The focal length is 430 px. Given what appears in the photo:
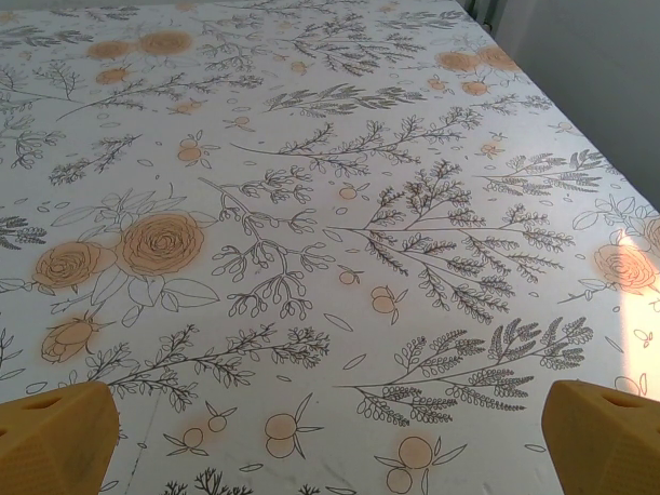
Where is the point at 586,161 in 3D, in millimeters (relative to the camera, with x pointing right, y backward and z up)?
(154, -255, 52)

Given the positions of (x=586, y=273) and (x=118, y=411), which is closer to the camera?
(x=118, y=411)

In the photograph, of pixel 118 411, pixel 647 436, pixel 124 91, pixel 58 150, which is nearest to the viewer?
pixel 647 436

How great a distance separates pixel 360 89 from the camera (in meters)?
0.294

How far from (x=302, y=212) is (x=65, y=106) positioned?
17.6 cm

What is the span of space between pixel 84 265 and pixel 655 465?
0.672 feet

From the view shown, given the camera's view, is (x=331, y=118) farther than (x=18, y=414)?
Yes

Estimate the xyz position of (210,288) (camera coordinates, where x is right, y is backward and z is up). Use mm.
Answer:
(-52, -186, -18)

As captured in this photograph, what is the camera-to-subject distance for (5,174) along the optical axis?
0.225 metres

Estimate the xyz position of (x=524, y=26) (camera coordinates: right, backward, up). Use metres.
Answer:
(0.217, -0.473, 0.247)

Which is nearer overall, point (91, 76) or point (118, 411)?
point (118, 411)

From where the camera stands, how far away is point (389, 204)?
22.3 cm

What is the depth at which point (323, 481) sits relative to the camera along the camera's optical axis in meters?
0.140

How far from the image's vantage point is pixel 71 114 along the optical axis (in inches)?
10.26

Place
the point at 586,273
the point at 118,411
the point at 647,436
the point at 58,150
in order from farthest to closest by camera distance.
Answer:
the point at 58,150 → the point at 586,273 → the point at 118,411 → the point at 647,436

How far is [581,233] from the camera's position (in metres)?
0.217

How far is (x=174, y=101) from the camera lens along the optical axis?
0.899 ft

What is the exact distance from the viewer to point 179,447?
144 mm

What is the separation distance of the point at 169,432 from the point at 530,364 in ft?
0.459

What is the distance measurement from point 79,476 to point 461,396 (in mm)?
127

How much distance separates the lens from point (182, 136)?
25.2cm

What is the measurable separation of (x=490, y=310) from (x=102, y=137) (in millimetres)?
232

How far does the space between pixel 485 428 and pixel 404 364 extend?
0.119 feet
